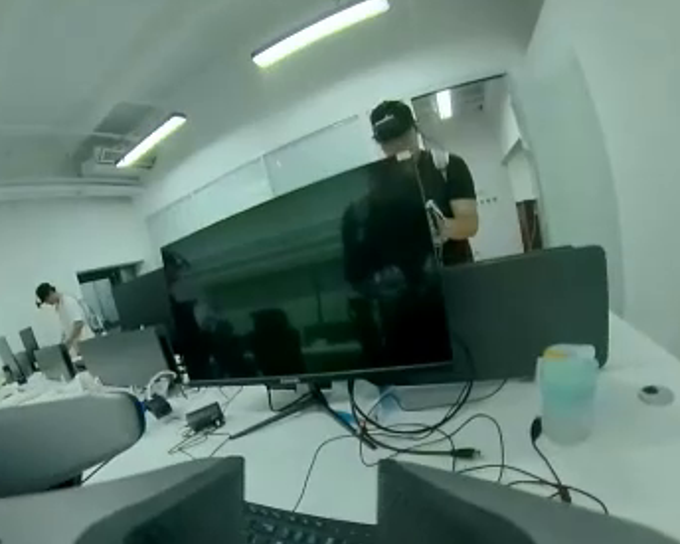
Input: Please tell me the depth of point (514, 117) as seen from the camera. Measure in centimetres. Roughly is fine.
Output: 241 cm.
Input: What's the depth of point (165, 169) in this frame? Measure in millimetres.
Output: 3749 mm.
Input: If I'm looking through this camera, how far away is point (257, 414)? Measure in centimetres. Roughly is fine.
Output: 66 cm.
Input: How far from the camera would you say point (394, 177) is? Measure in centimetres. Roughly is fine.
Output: 48 cm.
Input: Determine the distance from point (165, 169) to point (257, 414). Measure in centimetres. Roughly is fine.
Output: 423 cm.
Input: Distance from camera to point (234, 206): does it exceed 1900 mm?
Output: Yes.
